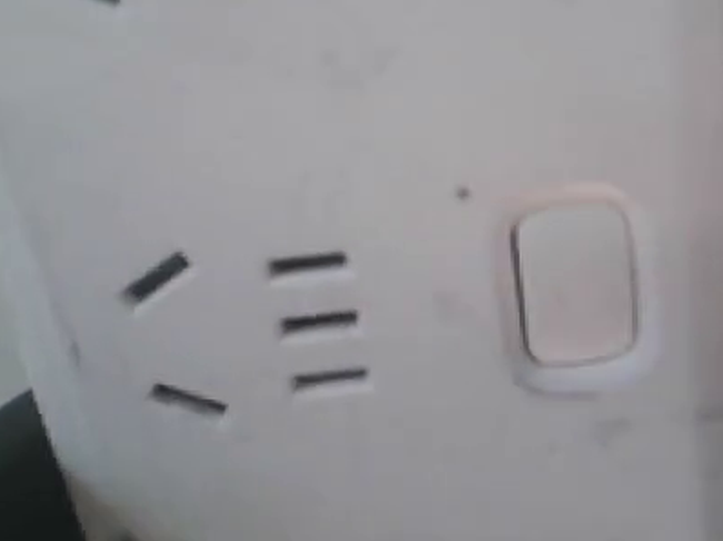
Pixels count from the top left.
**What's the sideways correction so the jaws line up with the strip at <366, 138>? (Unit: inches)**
0.5 in to the left.

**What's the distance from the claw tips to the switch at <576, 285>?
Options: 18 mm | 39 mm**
39 mm

